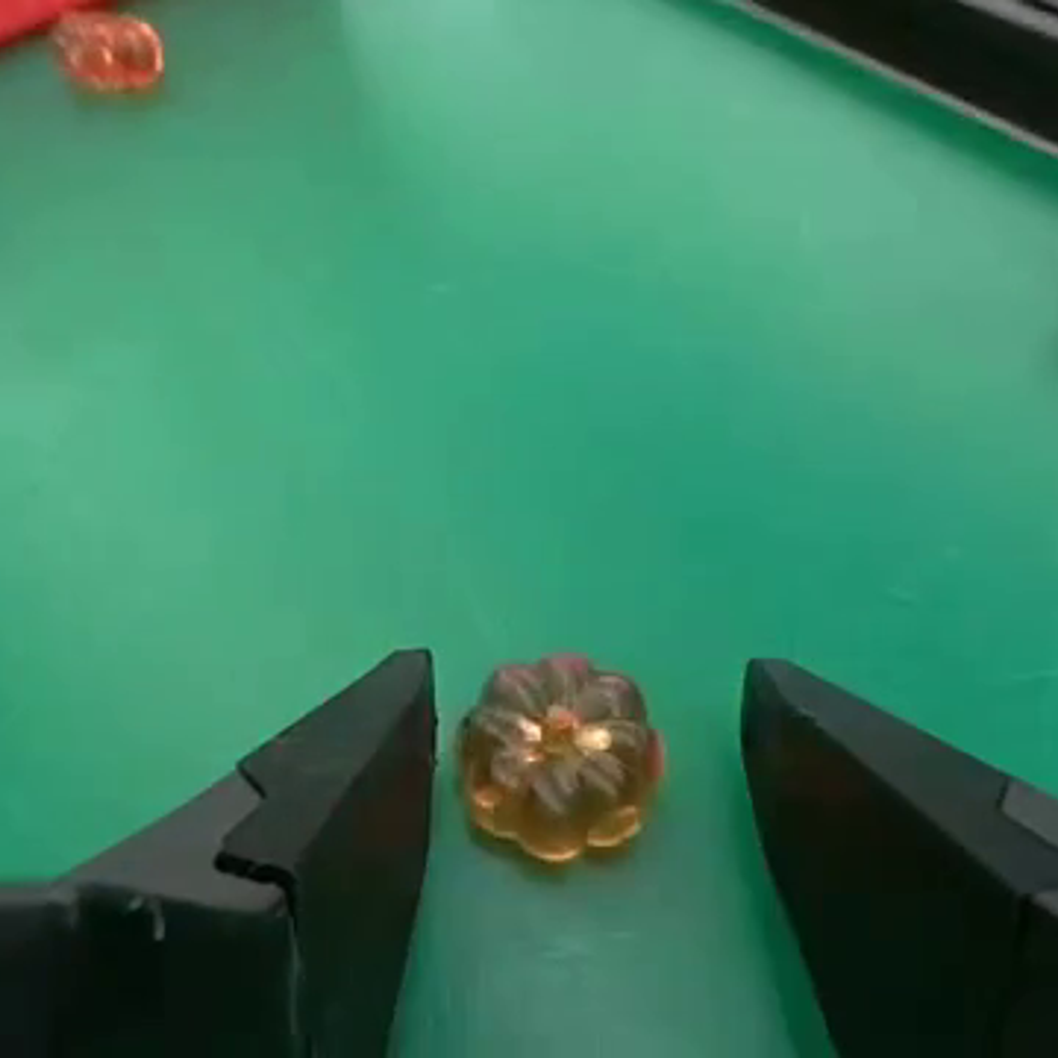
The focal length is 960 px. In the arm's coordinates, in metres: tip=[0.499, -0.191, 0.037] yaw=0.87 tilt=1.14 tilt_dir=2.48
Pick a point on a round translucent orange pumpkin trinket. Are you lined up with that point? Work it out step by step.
Round translucent orange pumpkin trinket: pixel (556, 756)
Going straight down, the gripper lands at: (595, 699)
Offset right in the image ≈ -0.004 m
Offset up in the image ≈ -0.008 m
Image right, in the arm's axes = (cos(yaw), sin(yaw)) = (cos(0.87), sin(0.87)) = (0.645, 0.764)
Image up, in the arm's axes = (-sin(yaw), cos(yaw)) = (-0.764, 0.645)
Move = offset right × image right + offset up × image up = -0.004 × (0.645, 0.764) + (-0.008) × (-0.764, 0.645) = (0.004, -0.008) m
Target = tip + move = (0.499, -0.191) + (0.004, -0.008) = (0.503, -0.199) m
Length of the move = √(0.004² + (-0.008)²) = 0.009 m
Lined up (within 0.02 m)? 0.009 < 0.02, so yes
